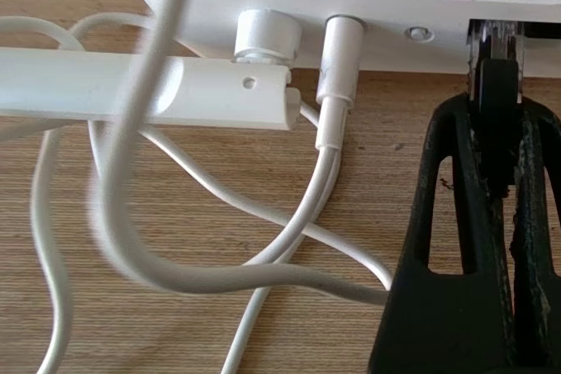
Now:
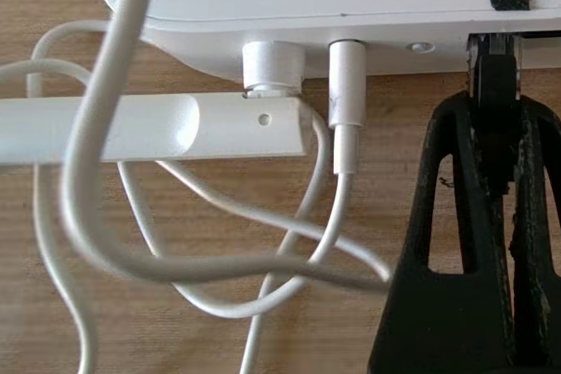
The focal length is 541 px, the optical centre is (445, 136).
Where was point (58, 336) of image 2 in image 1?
[30, 326]
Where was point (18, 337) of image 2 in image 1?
out of view
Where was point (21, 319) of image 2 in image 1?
out of view
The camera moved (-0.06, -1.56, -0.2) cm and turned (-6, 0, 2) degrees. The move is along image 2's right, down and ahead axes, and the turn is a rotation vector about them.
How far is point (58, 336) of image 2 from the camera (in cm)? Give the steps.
In image 1: (30, 326)
Lens distortion: small
With the camera's turn undone = (30, 326) rotated by (6, 0, -2) degrees = (49, 278)
Shift in y = 278 − 336 = -58 px
Pixels from centre = 278 − 136 = 142 px
Depth = (focal length × move down − pixels from centre × move ahead) ÷ shift = (541 × (-1.56) − 142 × (-0.2)) ÷ (-58) = (-843.96 − (-28.4)) ÷ (-58) = -815.56 ÷ (-58) = 14.1 cm
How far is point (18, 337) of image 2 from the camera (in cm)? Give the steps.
In image 1: out of view, so can't triangulate
Depth by eye ≈ 14.0 cm
